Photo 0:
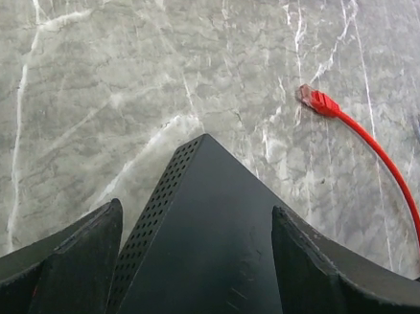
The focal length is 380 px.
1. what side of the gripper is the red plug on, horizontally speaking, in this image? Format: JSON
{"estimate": "right"}
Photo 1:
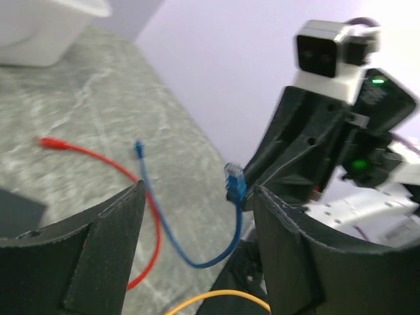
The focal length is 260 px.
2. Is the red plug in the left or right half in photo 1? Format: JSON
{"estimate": "left"}
